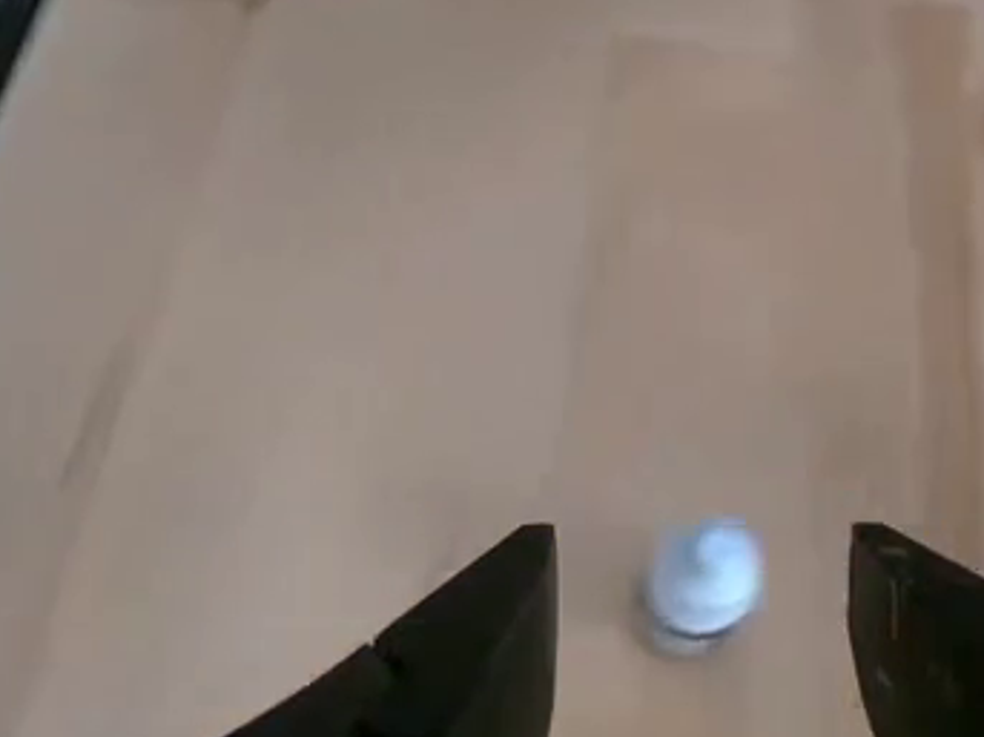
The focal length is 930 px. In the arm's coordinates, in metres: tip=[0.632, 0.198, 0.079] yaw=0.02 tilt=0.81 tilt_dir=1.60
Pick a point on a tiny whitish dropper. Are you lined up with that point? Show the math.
Tiny whitish dropper: at (701, 580)
Where the gripper would land, going straight down: (692, 627)
Offset right in the picture ≈ 0.000 m
Offset up in the picture ≈ 0.005 m
Picture right, in the arm's axes = (cos(yaw), sin(yaw)) = (cos(0.02), sin(0.02)) = (1.000, 0.020)
Picture up, in the arm's axes = (-sin(yaw), cos(yaw)) = (-0.020, 1.000)
Move = offset right × picture right + offset up × picture up = 0.000 × (1.000, 0.020) + 0.005 × (-0.020, 1.000) = (0.000, 0.005) m
Goal = tip + move = (0.632, 0.198) + (0.000, 0.005) = (0.632, 0.203) m
Length of the move = √(0.000² + 0.005²) = 0.005 m
Lined up (within 0.02 m)? 0.005 < 0.02, so yes
